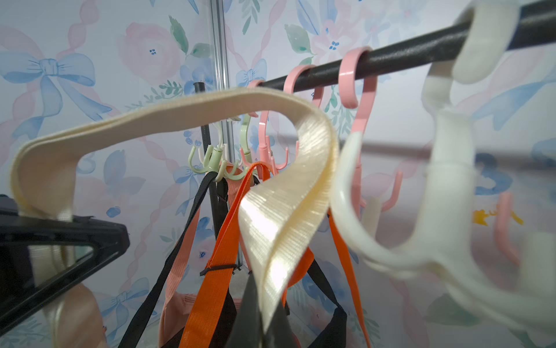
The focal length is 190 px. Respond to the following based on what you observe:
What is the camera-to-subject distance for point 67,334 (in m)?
0.116

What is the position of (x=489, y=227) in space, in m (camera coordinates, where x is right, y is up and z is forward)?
(0.302, -0.067, 0.261)

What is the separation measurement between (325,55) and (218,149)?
0.945ft

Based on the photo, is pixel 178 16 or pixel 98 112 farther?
pixel 178 16

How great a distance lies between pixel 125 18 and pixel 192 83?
195 millimetres

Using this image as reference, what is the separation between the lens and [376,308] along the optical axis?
0.402 meters

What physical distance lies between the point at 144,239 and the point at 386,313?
2.110 ft

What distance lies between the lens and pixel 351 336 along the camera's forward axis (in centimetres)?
45.8

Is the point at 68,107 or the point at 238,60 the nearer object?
the point at 68,107

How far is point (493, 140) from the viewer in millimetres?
247

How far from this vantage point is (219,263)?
0.238 metres

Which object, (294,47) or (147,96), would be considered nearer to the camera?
(294,47)

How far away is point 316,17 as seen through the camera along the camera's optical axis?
398mm

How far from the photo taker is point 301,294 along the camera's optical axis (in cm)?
57.0

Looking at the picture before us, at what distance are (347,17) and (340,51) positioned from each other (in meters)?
0.050

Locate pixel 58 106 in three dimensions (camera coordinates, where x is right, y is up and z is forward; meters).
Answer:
(-0.447, 0.137, 0.420)

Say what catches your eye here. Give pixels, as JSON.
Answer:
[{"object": "white hook", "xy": [344, 212]}]

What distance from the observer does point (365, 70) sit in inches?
4.87
